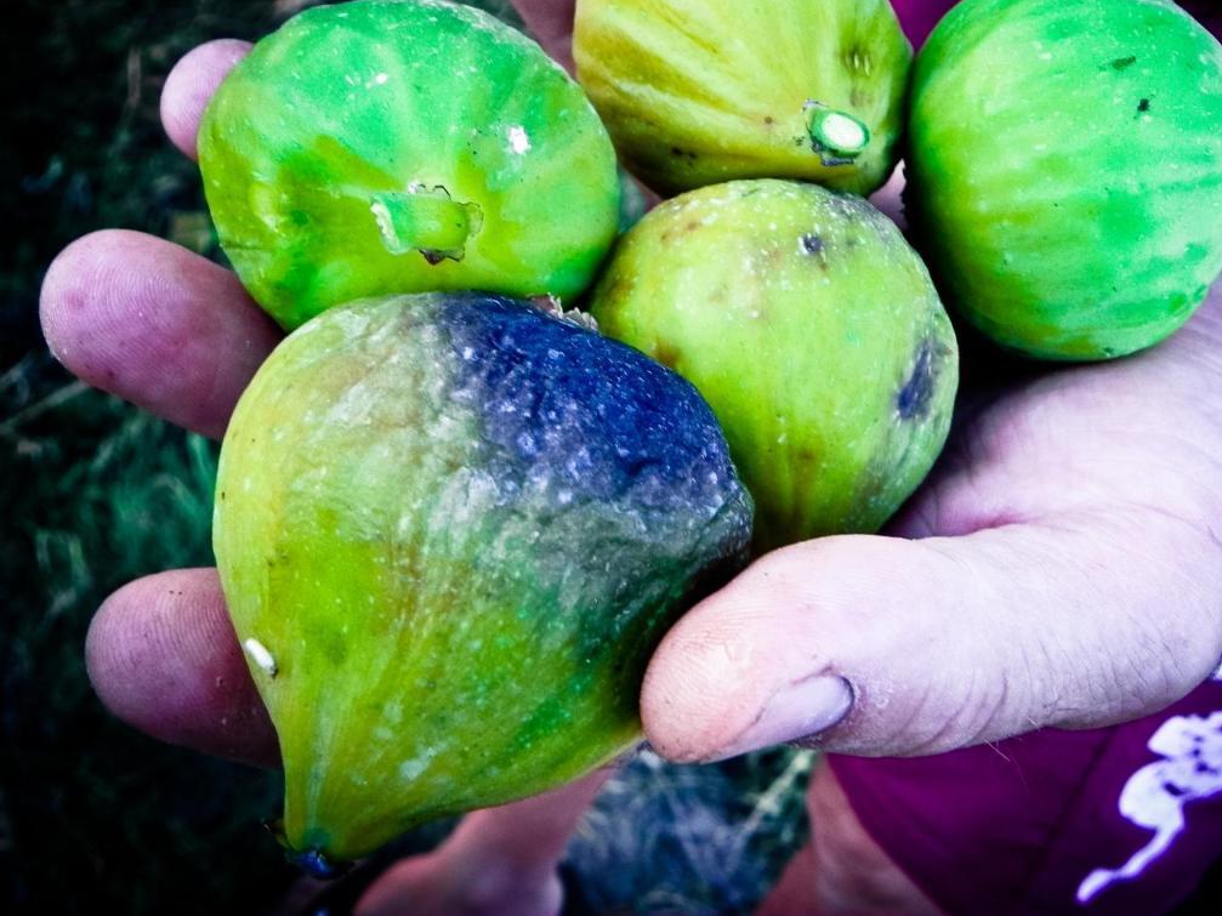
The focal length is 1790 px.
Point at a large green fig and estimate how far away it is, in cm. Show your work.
Pixel: (459, 555)
Edge pixels: (297, 857), (581, 328)
Span in pixels = √((581 - 297)² + (857 - 328)²) = 600 px
Real span ≈ 7.0 cm
Distance from the camera = focal length · real span / span in pixels = 1790 · 7.0 / 600 = 20.9 cm
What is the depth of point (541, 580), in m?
0.207
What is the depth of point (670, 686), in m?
0.204
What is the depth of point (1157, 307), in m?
0.255
